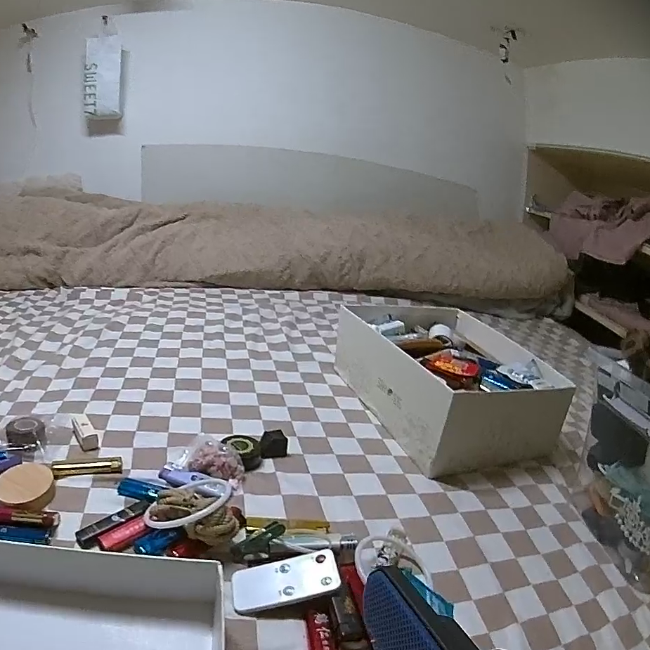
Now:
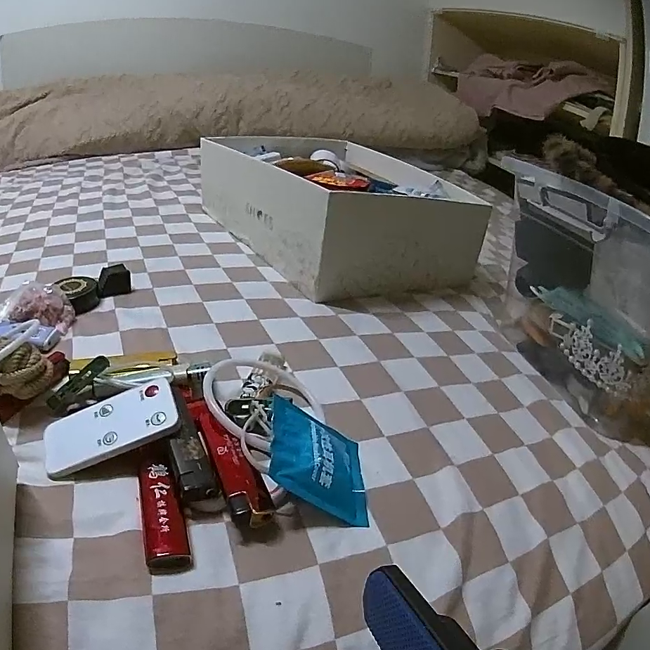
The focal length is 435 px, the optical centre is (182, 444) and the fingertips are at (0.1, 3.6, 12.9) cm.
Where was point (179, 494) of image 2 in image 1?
[337, 636]
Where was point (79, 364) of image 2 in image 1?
[254, 521]
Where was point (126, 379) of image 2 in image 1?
[294, 542]
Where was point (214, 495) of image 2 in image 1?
[360, 638]
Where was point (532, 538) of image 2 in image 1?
out of view
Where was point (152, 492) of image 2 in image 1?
[317, 634]
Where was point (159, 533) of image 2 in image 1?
out of view
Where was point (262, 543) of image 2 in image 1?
out of view
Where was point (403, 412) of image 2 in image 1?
[487, 580]
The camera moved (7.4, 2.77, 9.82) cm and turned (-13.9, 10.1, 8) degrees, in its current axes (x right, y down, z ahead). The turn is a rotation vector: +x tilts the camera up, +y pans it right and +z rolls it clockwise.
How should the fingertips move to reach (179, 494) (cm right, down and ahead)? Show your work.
Same point in image 1: (337, 636)
Lens distortion: too large to triangulate
Depth ≈ 22.4 cm
Right of the camera = (x - centre x) * depth / focal length = (179 - 182) * 22.4 / 435 = -0.2 cm
Down from the camera = (y - centre y) * depth / focal length = (494 - 444) * 22.4 / 435 = 2.6 cm
From the fingertips = (right, down, depth) - fingertips = (-0.2, 2.6, 22.4) - (0.1, 3.6, 12.9) = (-0.3, -1.0, 9.5) cm
Would closing now pinch that exact spot? no
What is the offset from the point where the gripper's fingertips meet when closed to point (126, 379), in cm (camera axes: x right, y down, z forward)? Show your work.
Same point in image 1: (294, 542)
Lens distortion: too large to triangulate
Depth ≈ 28.6 cm
Right of the camera = (x - centre x) * depth / focal length = (126 - 182) * 28.6 / 435 = -3.7 cm
Down from the camera = (y - centre y) * depth / focal length = (379 - 444) * 28.6 / 435 = -4.3 cm
From the fingertips = (right, down, depth) - fingertips = (-3.7, -4.3, 28.6) - (0.1, 3.6, 12.9) = (-3.8, -7.9, 15.7) cm
Would closing now pinch that exact spot? no
